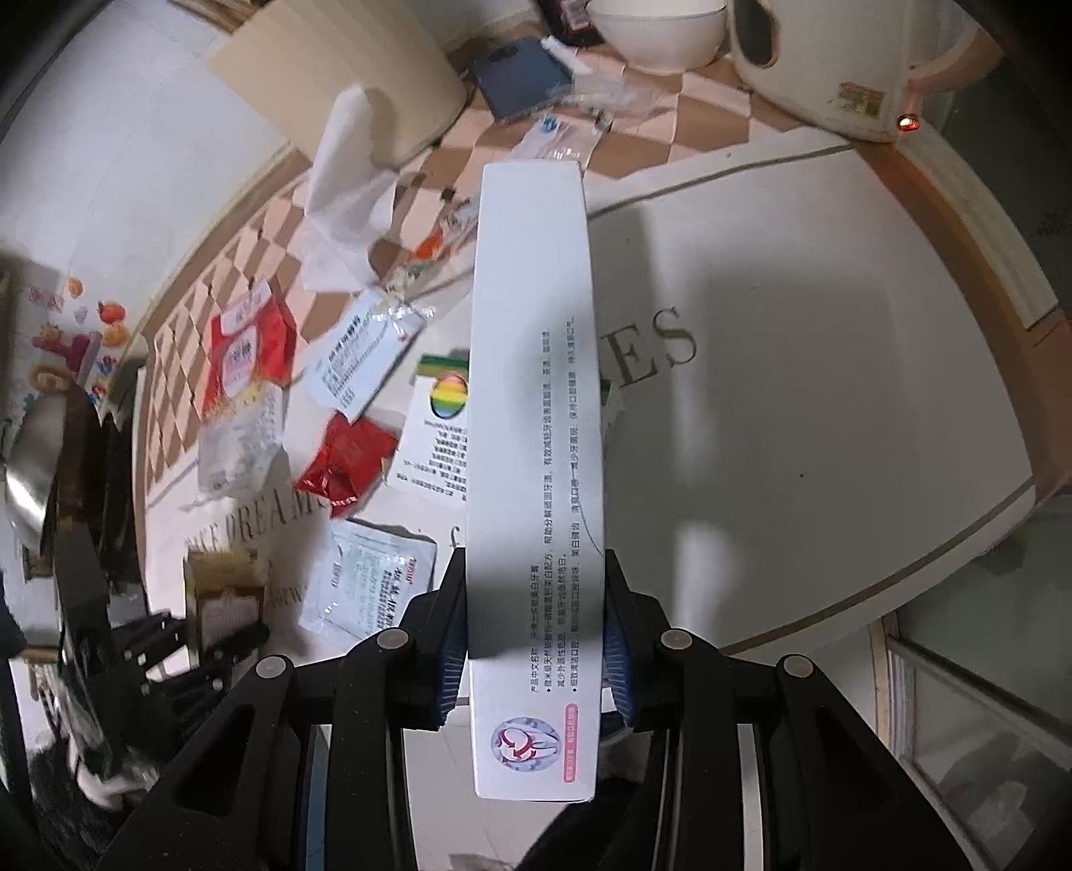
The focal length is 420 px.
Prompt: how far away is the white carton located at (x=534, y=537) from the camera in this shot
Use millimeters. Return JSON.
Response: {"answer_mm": 103}

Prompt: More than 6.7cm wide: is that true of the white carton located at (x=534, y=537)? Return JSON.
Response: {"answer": false}

